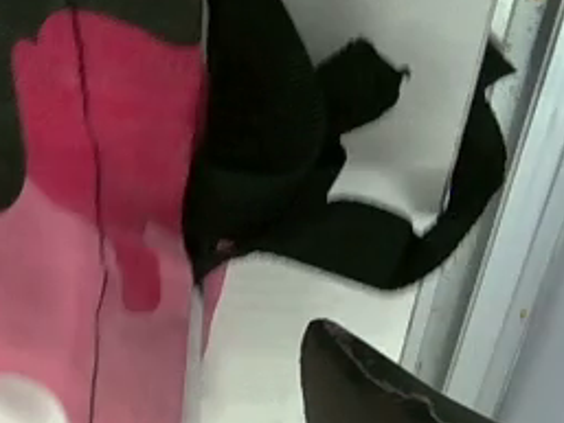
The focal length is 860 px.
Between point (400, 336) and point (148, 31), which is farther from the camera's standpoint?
point (400, 336)

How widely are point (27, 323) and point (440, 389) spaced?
119 mm

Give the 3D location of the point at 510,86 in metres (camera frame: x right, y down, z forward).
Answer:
(0.046, -0.026, 0.190)

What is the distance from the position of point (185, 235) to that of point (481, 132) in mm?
63

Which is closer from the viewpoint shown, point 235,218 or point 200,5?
point 200,5

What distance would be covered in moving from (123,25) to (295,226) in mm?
60

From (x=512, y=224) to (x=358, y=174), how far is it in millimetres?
48

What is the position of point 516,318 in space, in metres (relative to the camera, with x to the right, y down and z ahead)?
(0.059, 0.028, 0.230)

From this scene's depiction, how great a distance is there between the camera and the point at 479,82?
17.6 cm

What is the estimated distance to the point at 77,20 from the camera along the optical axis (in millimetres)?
140

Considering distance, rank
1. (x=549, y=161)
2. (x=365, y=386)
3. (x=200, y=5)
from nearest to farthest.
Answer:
(x=365, y=386), (x=200, y=5), (x=549, y=161)

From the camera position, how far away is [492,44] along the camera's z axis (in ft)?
0.57

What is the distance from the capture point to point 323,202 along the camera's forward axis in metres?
0.18

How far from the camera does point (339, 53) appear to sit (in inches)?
6.52

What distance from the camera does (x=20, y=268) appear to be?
0.18 m

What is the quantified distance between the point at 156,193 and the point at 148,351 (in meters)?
0.04

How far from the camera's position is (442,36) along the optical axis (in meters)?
0.17

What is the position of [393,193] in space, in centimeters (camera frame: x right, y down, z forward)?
(2.3, -0.4, 18.7)

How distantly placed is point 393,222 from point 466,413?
0.271 feet

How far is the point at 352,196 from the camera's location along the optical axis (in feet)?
0.60

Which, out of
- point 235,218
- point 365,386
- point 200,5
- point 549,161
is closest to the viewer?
point 365,386

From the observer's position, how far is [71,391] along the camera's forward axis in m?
0.19

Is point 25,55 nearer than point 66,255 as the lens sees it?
Yes
